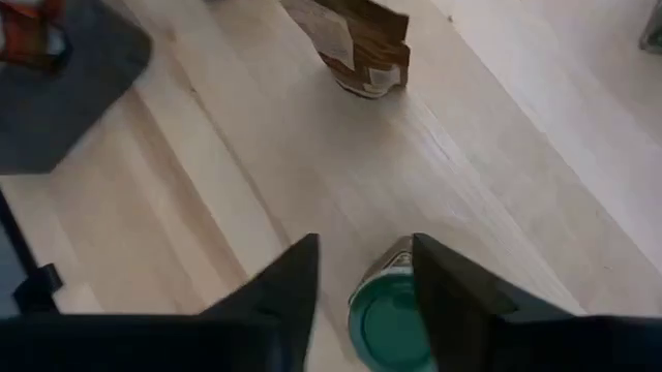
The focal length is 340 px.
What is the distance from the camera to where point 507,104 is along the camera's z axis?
226 mm

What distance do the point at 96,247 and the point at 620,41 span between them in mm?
437

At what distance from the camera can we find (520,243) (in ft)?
0.72

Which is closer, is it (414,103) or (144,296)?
(414,103)

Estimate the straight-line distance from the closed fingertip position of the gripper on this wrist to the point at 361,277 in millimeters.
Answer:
145

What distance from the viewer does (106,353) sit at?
0.04 metres

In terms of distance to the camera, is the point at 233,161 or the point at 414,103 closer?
the point at 414,103

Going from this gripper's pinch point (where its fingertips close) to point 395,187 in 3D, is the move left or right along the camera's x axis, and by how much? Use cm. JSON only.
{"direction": "right", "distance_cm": 3.5}

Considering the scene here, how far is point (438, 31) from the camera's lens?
0.24m

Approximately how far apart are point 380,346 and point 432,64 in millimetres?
192

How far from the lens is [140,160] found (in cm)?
29.7

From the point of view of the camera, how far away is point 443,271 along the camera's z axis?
0.08m

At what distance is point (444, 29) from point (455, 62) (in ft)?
0.09

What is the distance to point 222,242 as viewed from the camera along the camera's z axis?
0.27m

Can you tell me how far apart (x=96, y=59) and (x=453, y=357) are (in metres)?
0.31

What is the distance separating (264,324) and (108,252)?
0.32 m

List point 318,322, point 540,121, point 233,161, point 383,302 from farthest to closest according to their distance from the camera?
point 233,161 → point 318,322 → point 540,121 → point 383,302

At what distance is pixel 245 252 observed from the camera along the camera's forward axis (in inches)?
10.57

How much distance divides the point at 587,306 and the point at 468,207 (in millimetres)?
94

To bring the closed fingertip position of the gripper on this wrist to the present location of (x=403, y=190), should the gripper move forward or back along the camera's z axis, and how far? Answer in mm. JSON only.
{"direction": "forward", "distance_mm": 131}

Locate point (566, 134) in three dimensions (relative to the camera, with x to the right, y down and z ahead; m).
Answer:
(0.153, -0.034, 0.217)

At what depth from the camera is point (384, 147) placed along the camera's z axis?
245 mm

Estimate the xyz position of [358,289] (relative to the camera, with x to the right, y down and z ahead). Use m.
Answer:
(0.011, 0.043, 0.142)

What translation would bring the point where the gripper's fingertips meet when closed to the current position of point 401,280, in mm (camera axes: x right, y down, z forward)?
(18, 19, 26)

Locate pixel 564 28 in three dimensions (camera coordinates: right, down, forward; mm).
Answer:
(154, -105, 219)

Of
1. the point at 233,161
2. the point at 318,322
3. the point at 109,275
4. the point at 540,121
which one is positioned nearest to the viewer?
the point at 540,121

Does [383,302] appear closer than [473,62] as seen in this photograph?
Yes
